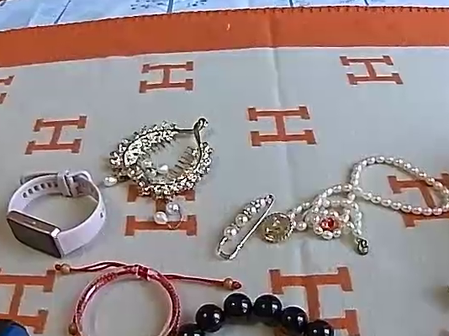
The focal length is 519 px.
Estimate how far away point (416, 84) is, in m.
0.411
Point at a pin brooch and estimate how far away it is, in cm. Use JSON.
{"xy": [244, 223], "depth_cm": 31.7}
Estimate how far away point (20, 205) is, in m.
0.328
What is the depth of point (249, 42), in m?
0.466
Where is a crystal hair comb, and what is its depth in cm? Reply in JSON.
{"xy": [161, 155], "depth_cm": 36.5}
